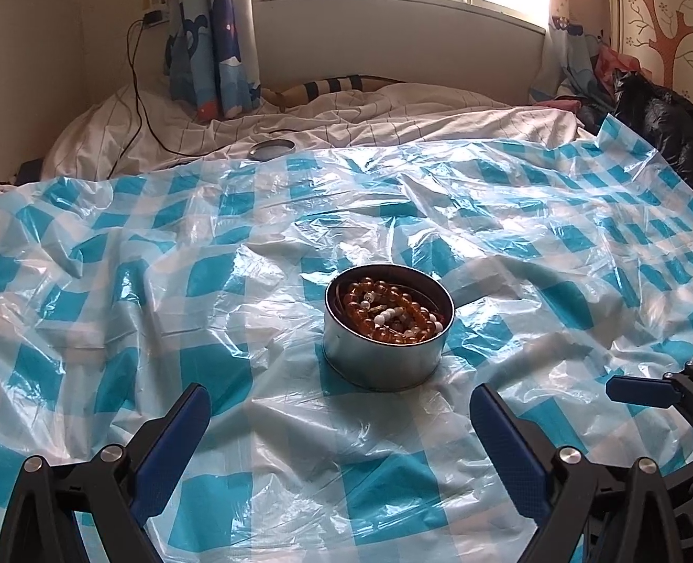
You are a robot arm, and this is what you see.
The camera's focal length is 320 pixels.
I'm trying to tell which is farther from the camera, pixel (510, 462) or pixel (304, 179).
pixel (304, 179)
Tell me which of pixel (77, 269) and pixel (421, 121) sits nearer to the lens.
pixel (77, 269)
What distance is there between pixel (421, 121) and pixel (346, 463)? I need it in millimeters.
747 millimeters
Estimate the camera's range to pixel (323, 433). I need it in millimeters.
187 millimeters
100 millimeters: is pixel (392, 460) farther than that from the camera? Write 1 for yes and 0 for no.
1
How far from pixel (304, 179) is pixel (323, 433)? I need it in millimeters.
421 millimeters
